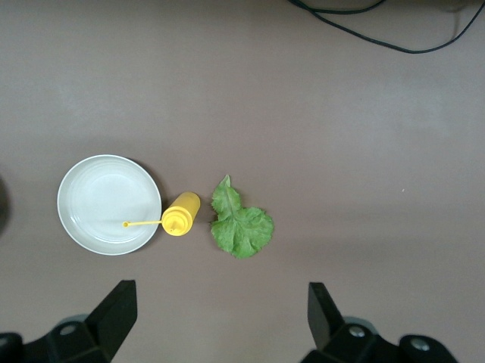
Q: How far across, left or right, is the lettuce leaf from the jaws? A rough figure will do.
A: Right 1 centimeter.
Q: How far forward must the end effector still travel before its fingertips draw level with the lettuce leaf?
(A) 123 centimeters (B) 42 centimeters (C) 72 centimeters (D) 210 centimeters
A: B
